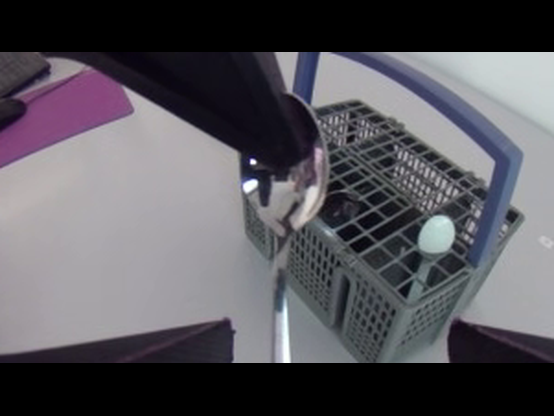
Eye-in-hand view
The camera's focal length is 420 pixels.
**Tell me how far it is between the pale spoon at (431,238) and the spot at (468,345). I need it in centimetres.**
approximately 18.2 centimeters

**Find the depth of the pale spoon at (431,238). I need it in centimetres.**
approximately 26.0 centimeters

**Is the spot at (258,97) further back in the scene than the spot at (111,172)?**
nope

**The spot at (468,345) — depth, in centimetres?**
approximately 8.8 centimeters

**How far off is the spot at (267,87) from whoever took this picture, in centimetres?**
approximately 14.6 centimeters

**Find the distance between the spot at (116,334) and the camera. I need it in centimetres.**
approximately 36.2 centimeters

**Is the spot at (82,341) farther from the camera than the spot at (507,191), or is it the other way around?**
the spot at (82,341)

